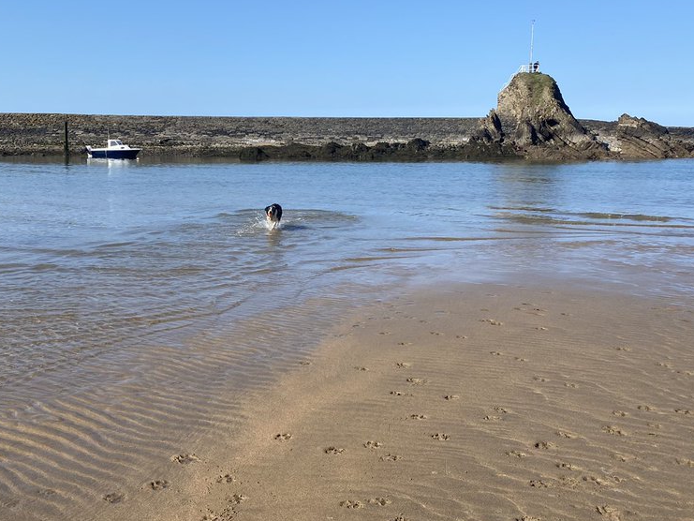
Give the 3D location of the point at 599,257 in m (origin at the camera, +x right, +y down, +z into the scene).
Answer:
(5.63, -0.06, 15.90)

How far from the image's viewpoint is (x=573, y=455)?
5.56 meters

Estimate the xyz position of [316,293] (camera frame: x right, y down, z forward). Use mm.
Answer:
(-546, 572, 11425)

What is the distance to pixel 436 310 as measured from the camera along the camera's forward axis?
34.2 ft

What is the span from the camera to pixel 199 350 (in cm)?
800

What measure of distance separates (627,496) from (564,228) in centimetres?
1763

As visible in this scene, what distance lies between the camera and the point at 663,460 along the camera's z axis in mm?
5563

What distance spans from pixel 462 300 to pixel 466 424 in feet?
17.1

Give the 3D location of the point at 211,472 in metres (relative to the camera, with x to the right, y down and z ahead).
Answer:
(-1.04, 1.63, 5.00)

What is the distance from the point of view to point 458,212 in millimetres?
26137

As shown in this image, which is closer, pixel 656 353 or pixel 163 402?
pixel 163 402

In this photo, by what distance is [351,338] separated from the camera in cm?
881

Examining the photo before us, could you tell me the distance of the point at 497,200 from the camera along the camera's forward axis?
1240 inches

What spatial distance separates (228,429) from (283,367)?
5.88 feet

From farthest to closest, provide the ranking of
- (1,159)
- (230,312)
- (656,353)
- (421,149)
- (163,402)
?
(421,149)
(1,159)
(230,312)
(656,353)
(163,402)

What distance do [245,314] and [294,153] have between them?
193ft

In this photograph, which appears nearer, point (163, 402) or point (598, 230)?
point (163, 402)

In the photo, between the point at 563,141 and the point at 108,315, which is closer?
the point at 108,315

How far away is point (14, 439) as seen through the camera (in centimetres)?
534

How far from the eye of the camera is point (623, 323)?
32.3ft

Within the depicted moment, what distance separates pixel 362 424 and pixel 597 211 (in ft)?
77.6

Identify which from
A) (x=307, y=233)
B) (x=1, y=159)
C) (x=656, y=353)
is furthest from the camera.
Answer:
(x=1, y=159)

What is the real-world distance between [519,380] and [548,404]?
0.68 m
